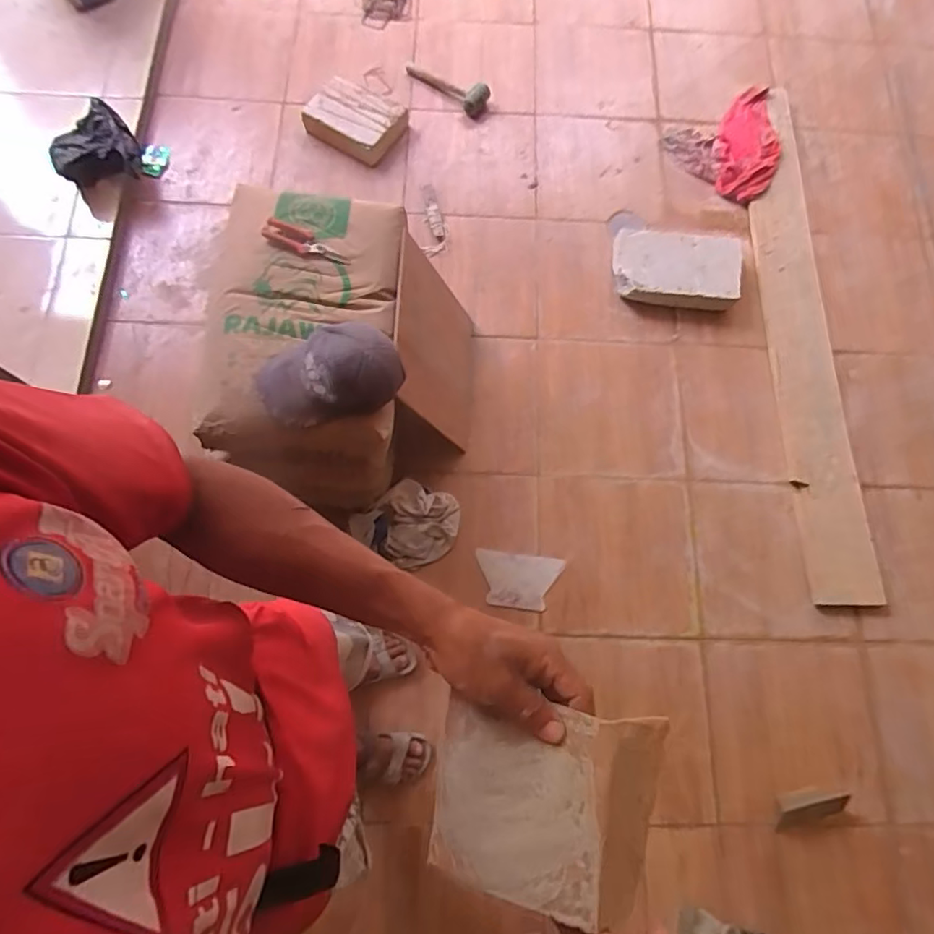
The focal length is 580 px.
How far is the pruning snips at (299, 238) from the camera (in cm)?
117.7
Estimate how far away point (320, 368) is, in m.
1.016
